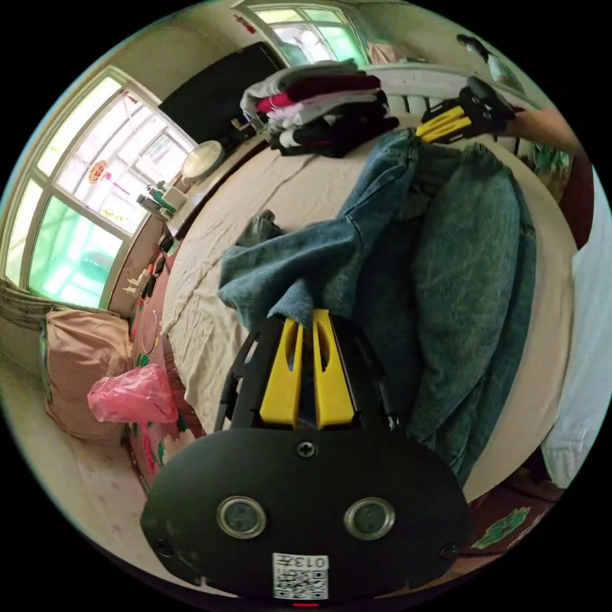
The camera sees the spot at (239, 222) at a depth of 55.3cm.
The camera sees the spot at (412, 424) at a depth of 17.6cm.
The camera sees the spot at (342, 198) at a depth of 39.6cm.
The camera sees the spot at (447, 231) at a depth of 21.9cm.
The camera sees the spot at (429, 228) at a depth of 24.1cm.
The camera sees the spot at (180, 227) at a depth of 81.0cm.
